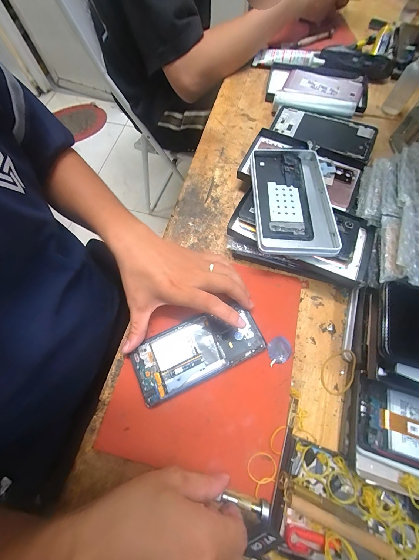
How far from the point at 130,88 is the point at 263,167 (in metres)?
0.537

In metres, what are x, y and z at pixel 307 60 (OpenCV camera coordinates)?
(0.192, -0.428, 0.443)

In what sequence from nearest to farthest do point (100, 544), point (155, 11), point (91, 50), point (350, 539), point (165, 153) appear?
1. point (100, 544)
2. point (350, 539)
3. point (155, 11)
4. point (91, 50)
5. point (165, 153)

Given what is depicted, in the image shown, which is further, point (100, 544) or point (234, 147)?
point (234, 147)

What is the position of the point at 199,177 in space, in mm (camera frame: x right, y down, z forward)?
(-17, -173, 383)

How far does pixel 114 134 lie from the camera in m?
1.334

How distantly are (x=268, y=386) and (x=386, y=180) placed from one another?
0.969ft

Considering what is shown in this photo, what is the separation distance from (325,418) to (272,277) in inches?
7.05

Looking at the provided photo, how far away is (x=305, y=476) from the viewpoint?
0.241 m

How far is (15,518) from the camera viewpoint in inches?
8.02

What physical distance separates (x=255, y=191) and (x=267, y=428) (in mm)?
293

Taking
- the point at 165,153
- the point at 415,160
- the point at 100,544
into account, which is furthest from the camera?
the point at 165,153

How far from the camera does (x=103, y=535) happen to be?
0.160 meters

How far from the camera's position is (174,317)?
30.2 cm

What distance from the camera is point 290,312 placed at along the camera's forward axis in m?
0.308

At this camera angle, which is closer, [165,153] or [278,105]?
[278,105]

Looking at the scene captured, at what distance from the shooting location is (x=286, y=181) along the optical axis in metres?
0.330

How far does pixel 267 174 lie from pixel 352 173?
13.2 cm

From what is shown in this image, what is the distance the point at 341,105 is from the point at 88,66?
56.04 inches

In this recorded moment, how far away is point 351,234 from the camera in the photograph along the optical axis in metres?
0.302

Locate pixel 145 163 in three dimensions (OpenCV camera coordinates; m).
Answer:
(-0.247, -0.450, 0.878)

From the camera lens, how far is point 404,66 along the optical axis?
1.279 feet
